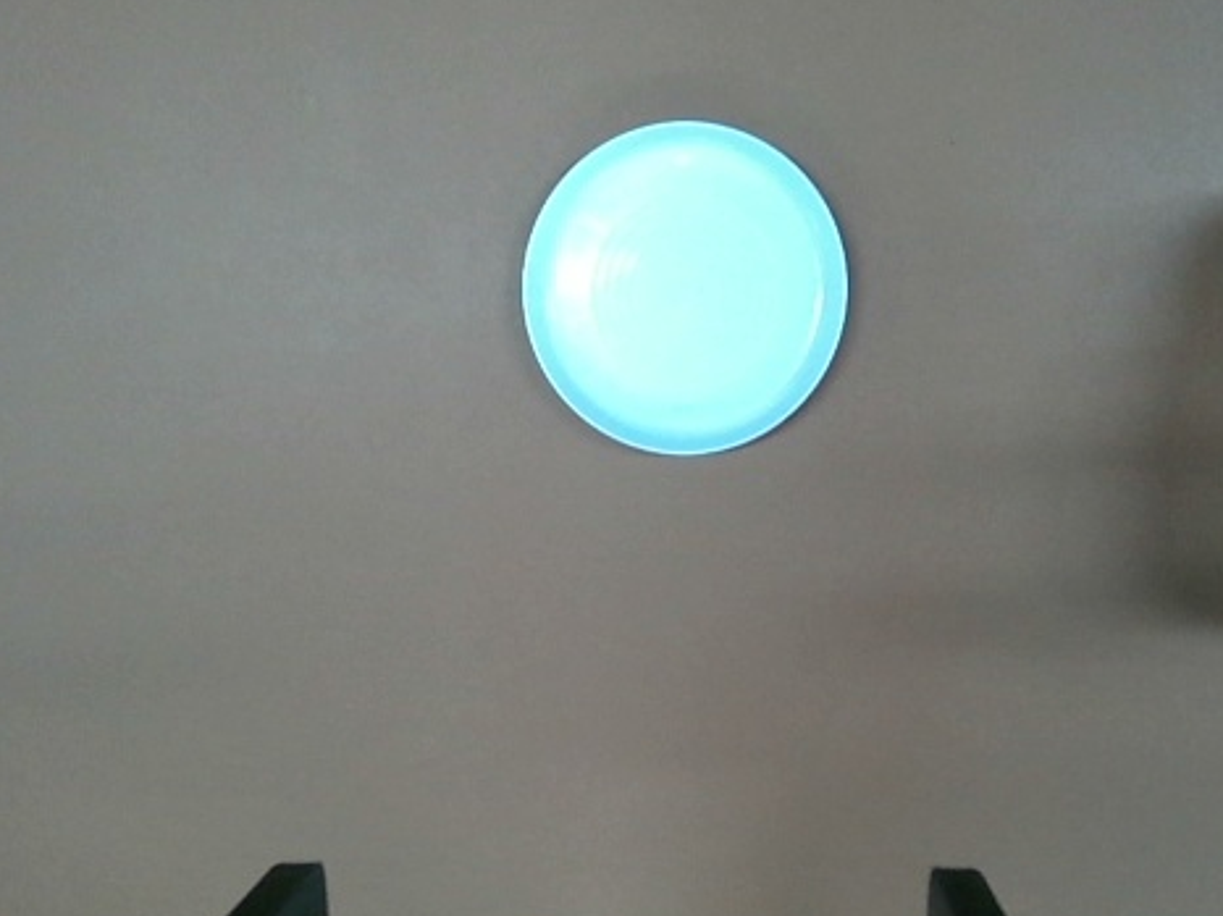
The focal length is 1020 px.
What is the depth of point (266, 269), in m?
0.604
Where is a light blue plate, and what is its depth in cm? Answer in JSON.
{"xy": [686, 255], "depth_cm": 58.7}
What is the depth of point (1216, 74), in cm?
55.9
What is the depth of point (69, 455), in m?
0.632
